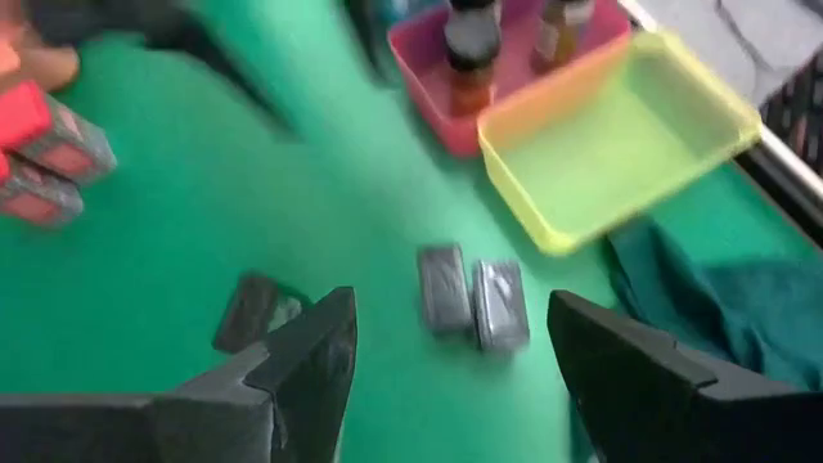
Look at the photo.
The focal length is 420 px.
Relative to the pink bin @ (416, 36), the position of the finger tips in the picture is lower.
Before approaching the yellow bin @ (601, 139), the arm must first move 162 millimetres right and 2 millimetres up.
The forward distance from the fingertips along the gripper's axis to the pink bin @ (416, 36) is 347 millimetres.
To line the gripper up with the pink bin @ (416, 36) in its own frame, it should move 13 millimetres left and 94 millimetres up.
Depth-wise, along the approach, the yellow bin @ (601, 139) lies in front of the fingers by 303 millimetres.
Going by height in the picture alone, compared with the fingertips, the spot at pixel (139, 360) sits lower.
